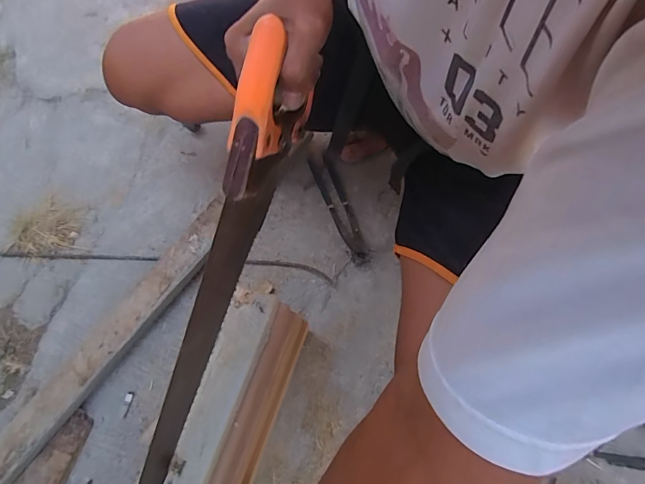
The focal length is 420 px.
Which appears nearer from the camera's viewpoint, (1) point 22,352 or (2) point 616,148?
(2) point 616,148

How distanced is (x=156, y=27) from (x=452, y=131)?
1.452 feet

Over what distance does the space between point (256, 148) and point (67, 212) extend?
1.895 feet

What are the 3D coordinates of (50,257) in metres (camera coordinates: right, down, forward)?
(-0.466, 0.026, 0.719)

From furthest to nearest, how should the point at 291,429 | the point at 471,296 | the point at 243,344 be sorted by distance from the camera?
the point at 291,429
the point at 243,344
the point at 471,296

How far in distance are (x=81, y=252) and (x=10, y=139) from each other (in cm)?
28.8

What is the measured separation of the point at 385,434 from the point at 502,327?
0.112 metres

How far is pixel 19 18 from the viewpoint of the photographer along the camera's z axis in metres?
0.896

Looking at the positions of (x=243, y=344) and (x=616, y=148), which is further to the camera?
(x=243, y=344)

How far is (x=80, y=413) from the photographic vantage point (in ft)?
2.036

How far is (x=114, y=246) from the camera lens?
731mm

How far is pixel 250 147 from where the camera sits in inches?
13.22

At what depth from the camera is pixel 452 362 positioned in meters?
0.179

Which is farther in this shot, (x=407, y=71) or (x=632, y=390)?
(x=407, y=71)

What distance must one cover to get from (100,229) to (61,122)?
251 mm

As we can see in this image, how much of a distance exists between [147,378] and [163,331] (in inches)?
2.92

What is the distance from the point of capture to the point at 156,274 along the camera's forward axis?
2.235 feet

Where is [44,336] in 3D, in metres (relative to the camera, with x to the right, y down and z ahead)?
(-0.444, 0.151, 0.672)

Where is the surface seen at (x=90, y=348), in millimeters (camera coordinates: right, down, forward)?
(-352, 162, 637)

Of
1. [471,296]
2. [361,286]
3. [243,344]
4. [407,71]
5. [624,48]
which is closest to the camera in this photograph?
[624,48]

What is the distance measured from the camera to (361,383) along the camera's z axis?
668 mm

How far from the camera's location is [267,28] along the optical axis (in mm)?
319

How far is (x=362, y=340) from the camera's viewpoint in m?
0.690
